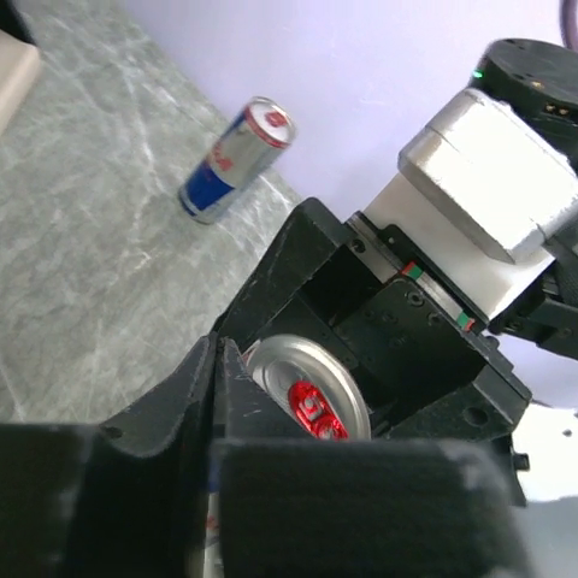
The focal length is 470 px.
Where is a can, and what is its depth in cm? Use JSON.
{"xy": [260, 133], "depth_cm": 40.4}
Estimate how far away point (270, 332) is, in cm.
21.4
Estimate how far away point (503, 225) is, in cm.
11.6
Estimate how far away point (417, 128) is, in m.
0.545
